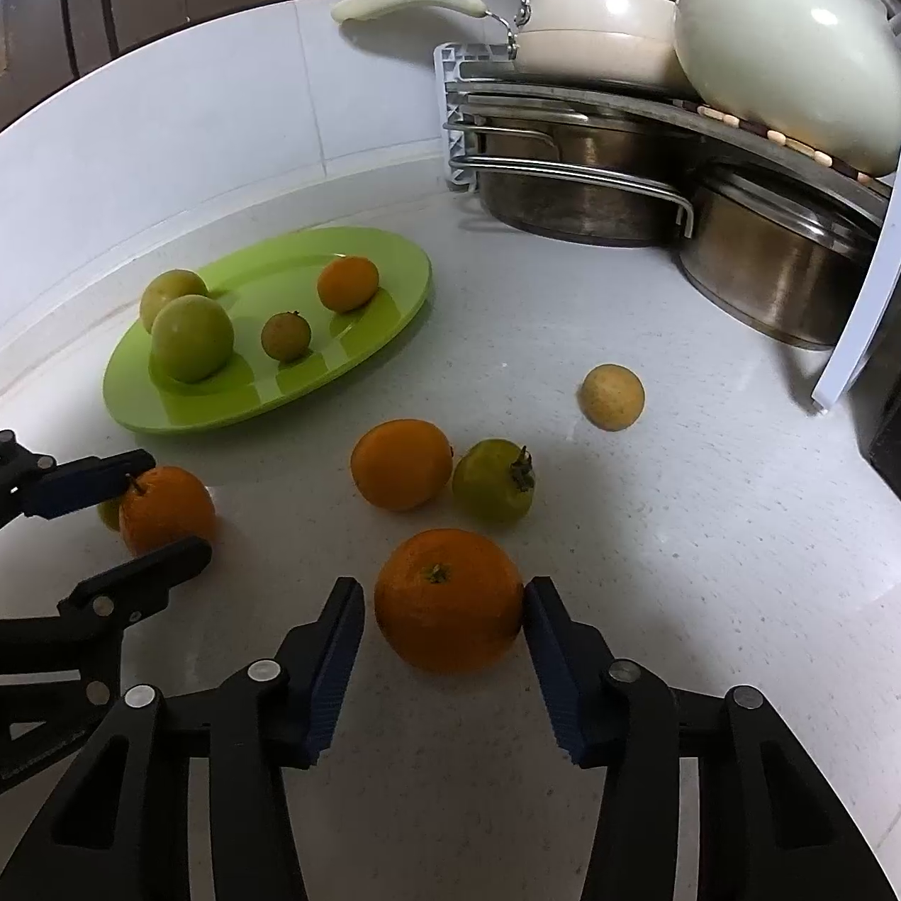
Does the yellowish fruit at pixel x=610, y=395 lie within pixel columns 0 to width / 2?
no
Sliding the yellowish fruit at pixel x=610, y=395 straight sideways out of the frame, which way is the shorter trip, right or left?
right
